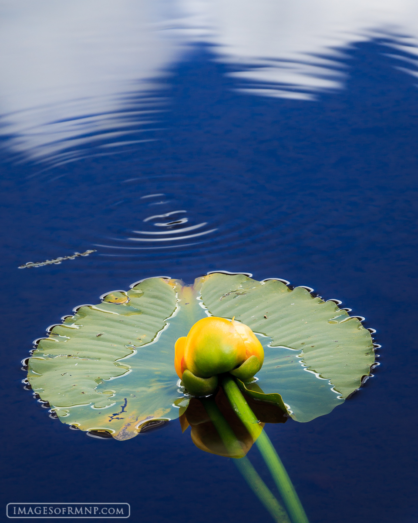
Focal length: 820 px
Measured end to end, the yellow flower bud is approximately 5 cm.
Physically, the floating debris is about 7 cm in length.
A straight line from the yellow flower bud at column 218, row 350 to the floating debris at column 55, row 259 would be 28 cm long.
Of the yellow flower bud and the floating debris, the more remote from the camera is the floating debris.
